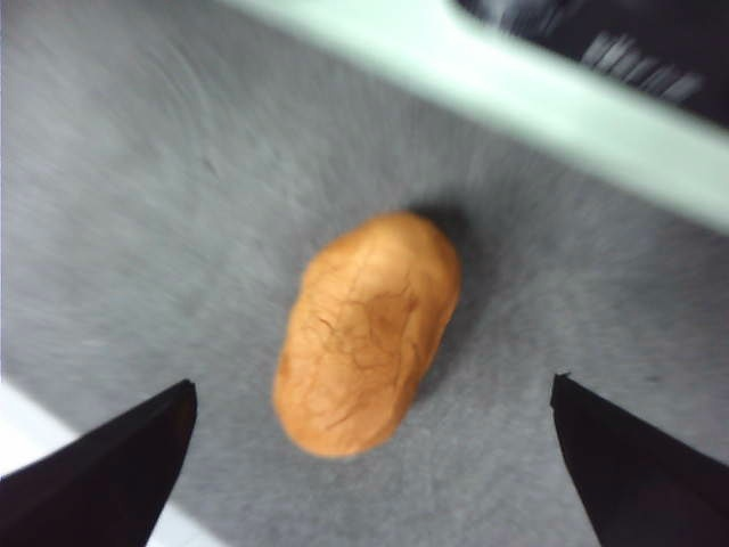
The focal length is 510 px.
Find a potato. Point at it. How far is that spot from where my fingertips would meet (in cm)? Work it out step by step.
Where the fingertips would meet: pixel (377, 395), depth ≈ 12.3 cm
Potato: pixel (373, 308), depth ≈ 16.6 cm
Forward = object depth − fingertip depth = 16.6 − 12.3 = 4.3 cm
Right of the fingertips ≈ -0.1 cm
Down from the fingertips ≈ -1.8 cm
Distance = √(forward² + right² + down²) = √(4.3² + (-0.1)² + (-1.8)²) = 4.7 cm
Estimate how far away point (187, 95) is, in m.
0.23
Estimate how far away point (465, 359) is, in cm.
20.2
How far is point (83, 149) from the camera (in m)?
0.25
